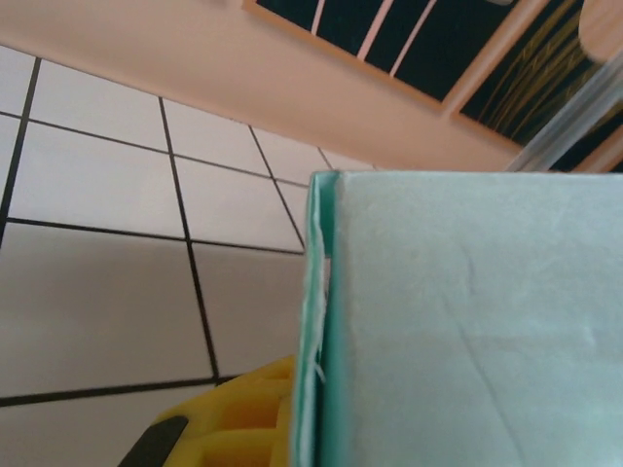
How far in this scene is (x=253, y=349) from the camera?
0.22m

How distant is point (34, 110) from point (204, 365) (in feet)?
0.74

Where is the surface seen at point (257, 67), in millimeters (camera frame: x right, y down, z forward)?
(-58, -188, 430)

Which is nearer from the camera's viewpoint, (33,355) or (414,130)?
(33,355)

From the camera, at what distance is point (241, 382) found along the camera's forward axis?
0.252ft

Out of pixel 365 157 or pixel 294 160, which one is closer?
pixel 294 160

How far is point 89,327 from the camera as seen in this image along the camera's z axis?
18.3cm

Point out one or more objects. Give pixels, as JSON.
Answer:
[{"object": "card wall", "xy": [468, 321]}]

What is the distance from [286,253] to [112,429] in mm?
173

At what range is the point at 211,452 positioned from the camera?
5.7cm

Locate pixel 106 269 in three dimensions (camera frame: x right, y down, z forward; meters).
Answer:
(-0.112, 0.019, 0.210)

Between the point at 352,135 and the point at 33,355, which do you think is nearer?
the point at 33,355

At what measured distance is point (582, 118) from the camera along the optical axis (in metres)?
0.66

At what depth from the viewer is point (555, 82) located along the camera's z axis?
61.0 centimetres

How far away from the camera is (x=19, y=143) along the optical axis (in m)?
0.24

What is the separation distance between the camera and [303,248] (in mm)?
319

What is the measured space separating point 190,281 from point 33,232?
8.6cm

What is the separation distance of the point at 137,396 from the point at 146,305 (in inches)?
1.98
